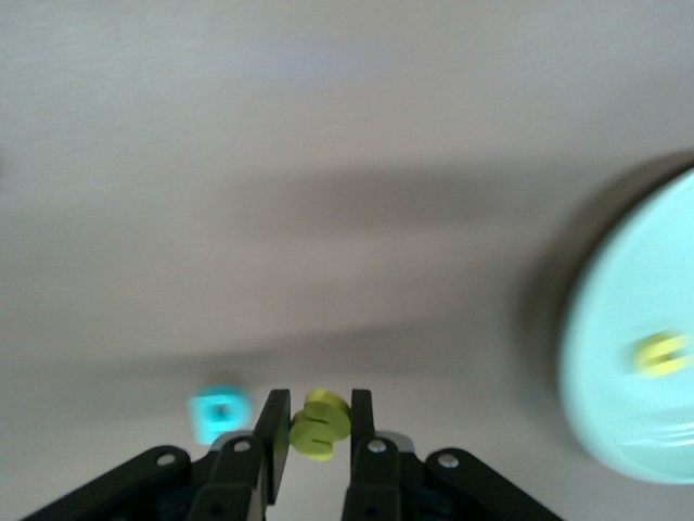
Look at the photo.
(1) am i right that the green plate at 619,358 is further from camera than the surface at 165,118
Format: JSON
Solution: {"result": true}
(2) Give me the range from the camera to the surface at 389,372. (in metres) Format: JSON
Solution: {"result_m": 0.233}
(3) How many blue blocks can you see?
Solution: There is one blue block.
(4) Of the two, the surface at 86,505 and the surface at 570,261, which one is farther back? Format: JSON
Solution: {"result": "surface at 570,261"}
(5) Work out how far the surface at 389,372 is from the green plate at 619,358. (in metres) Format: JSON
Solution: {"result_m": 0.132}
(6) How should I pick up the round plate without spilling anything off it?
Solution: Hold it by the rim and keep it level so the piece on it doesn't slide off.
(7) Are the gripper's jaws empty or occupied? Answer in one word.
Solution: Occupied
